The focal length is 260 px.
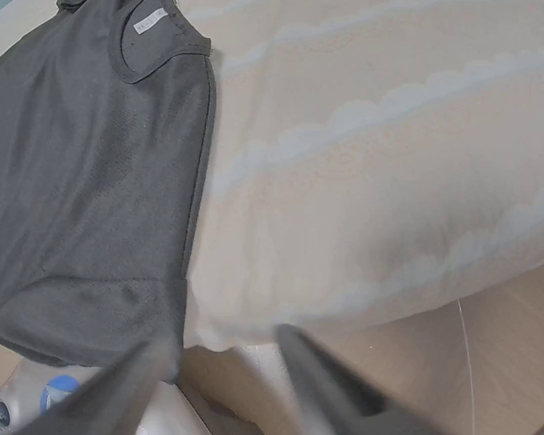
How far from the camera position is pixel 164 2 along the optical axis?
7.08 inches

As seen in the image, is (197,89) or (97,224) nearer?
(97,224)

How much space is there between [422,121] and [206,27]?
158 mm

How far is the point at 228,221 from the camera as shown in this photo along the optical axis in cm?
11.2

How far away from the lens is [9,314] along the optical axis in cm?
10.6

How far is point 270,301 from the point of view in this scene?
0.363 ft

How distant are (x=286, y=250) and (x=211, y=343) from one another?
69 millimetres

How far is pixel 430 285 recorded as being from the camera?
0.111m

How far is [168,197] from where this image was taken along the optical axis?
108 millimetres

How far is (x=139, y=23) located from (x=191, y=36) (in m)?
0.080

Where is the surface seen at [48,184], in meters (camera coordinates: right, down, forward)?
(-0.137, -0.019, 0.123)

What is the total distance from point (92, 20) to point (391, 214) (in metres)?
0.337

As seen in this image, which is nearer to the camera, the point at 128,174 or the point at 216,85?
the point at 128,174

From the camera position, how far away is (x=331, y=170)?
0.113 meters

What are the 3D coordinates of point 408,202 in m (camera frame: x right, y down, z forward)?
(0.057, -0.006, 0.106)

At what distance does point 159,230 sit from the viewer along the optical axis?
10.3cm

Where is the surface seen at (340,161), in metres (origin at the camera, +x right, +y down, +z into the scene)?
(0.030, -0.024, 0.113)

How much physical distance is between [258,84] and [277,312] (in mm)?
116

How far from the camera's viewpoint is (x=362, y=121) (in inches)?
4.64

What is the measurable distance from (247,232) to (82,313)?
0.304 feet
